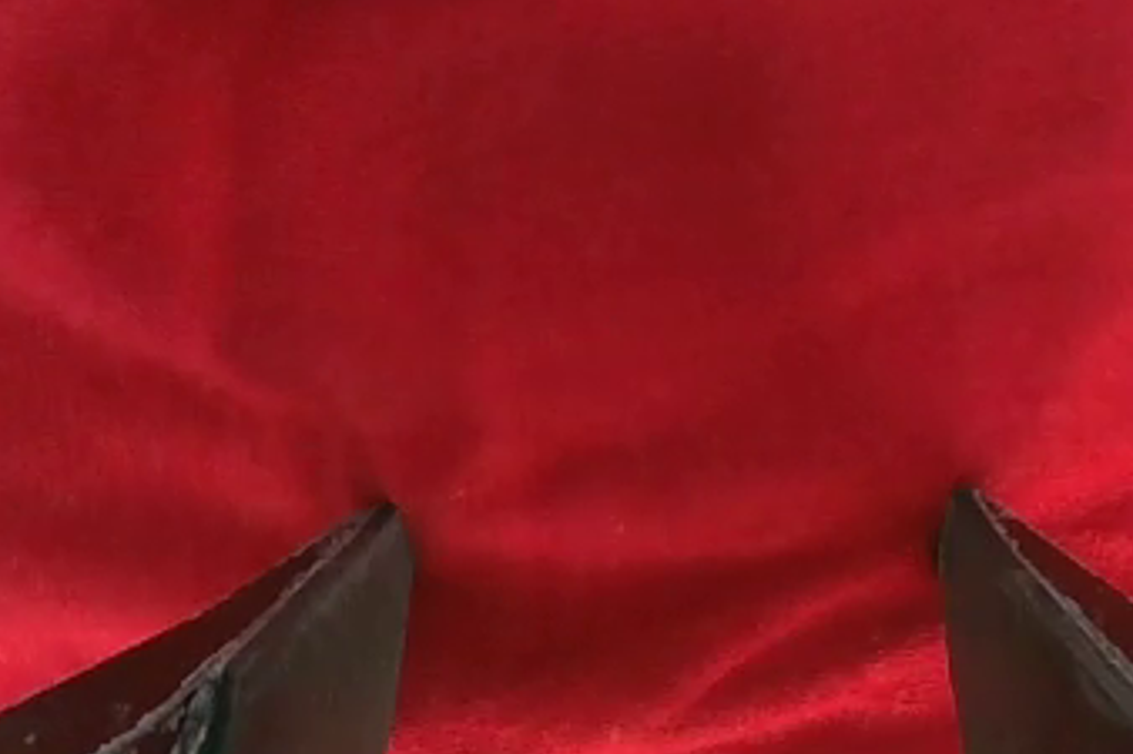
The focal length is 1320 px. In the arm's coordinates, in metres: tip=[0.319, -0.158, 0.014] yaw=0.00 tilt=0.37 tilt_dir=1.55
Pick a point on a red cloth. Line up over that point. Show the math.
Red cloth: at (162, 142)
Spot straight below the gripper: (667, 537)
Offset right in the image ~ -0.047 m
Offset up in the image ~ 0.048 m
Image right, in the arm's axes = (cos(yaw), sin(yaw)) = (cos(0.00), sin(0.00)) = (1.000, 0.000)
Image up, in the arm's axes = (-sin(yaw), cos(yaw)) = (0.000, 1.000)
Move = offset right * image right + offset up * image up = -0.047 * (1.000, 0.000) + 0.048 * (0.000, 1.000) = (-0.047, 0.048) m
Goal = tip + move = (0.319, -0.158) + (-0.047, 0.048) = (0.272, -0.110) m
Distance to move = sqrt((-0.047)**2 + 0.048**2) = 0.067 m
Already lined up (within 0.02 m)? 0.067 >= 0.02, so no
